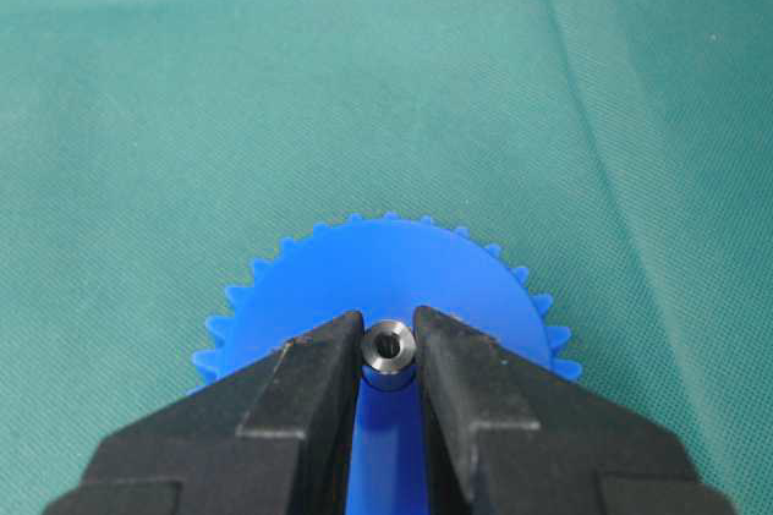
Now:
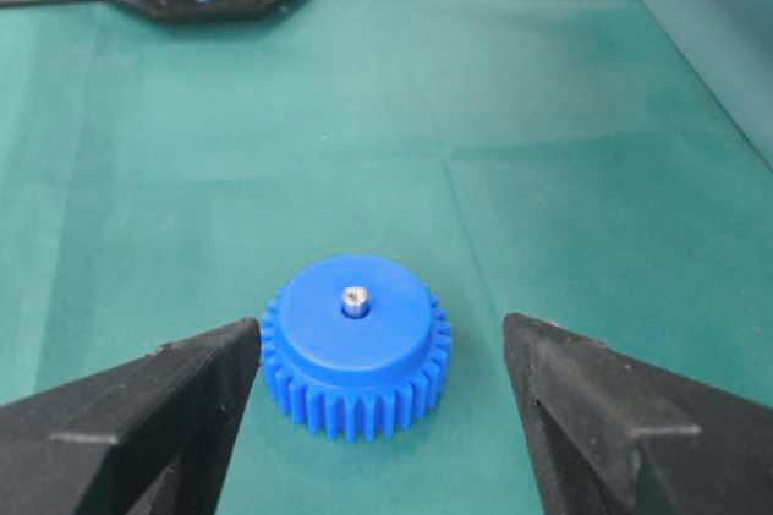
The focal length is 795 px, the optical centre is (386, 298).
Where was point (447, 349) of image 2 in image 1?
hidden
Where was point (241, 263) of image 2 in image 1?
[104, 198]
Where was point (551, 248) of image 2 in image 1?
[696, 149]
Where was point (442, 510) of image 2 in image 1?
out of view
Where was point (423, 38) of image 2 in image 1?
out of view
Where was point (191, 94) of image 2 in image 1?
out of view
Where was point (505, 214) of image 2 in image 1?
[604, 73]
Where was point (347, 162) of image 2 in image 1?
out of view
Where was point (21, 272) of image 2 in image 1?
out of view
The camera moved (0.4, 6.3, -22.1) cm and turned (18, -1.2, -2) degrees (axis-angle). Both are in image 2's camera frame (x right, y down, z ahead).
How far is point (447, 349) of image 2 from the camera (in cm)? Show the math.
Same point in image 1: hidden, so can't triangulate
Estimated depth ≈ 37.6 cm
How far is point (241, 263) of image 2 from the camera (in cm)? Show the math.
Same point in image 1: (104, 198)
Lens distortion: small
Corrected for the turn = (104, 198) rotated by (-18, 1.2, 2) degrees = (120, 440)
Shift in y = 440 − 263 = 177 px
Pixels from centre = 440 − 298 = 142 px
Depth = (focal length × move down − pixels from centre × move ahead) ÷ shift = (795 × 6.3 − 142 × (-22.1)) ÷ 177 = (5008.5 − (-3138.2)) ÷ 177 = 8146.7 ÷ 177 = 46.0 cm
